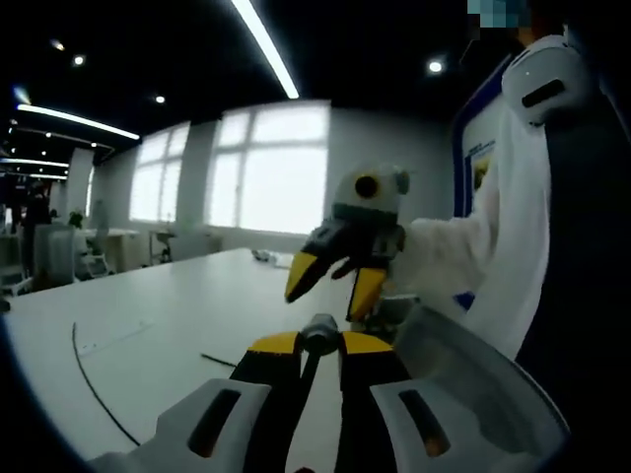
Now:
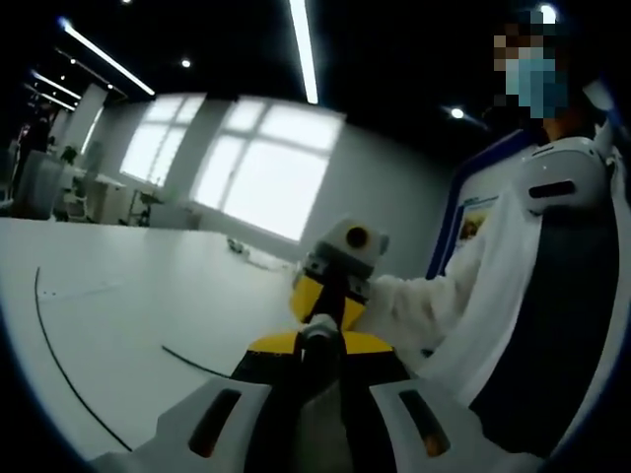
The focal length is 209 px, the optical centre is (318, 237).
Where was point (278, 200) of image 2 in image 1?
[290, 200]
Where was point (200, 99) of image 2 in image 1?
[185, 128]
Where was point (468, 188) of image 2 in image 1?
[469, 138]
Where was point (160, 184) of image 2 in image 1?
[172, 220]
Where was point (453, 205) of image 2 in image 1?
[459, 159]
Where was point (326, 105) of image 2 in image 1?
[309, 96]
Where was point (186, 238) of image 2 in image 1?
[211, 262]
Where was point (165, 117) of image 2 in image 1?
[157, 156]
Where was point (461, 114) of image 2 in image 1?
[440, 67]
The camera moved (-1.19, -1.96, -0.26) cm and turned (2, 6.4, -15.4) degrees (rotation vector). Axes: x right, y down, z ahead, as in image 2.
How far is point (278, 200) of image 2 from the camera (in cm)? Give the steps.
Match in image 1: (290, 200)
Lens distortion: small
Corrected for the turn = (290, 200) rotated by (-2, -6.4, 15.4) degrees = (276, 197)
Parallax in y = 197 - 200 = -3 px, too small to triangulate
Depth ≈ 235.9 cm
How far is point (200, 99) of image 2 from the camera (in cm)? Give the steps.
Match in image 1: (185, 128)
Lens distortion: too large to triangulate
Depth ≈ 236.2 cm
